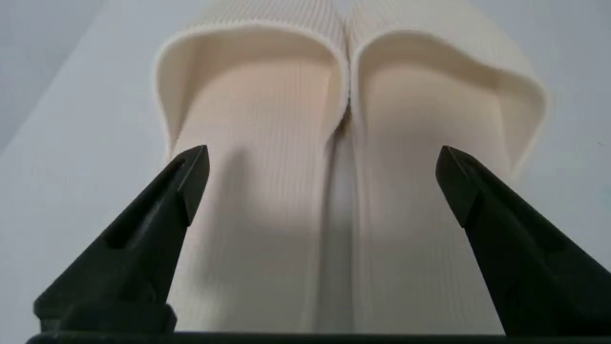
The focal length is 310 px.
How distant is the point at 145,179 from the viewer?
165 mm

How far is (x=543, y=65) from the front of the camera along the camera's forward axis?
8.31 inches

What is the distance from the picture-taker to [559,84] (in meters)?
0.21

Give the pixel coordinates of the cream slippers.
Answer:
[258, 114]

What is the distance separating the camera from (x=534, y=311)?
0.08 meters

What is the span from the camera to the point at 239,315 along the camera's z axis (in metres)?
0.13

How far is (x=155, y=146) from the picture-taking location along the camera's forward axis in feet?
0.58
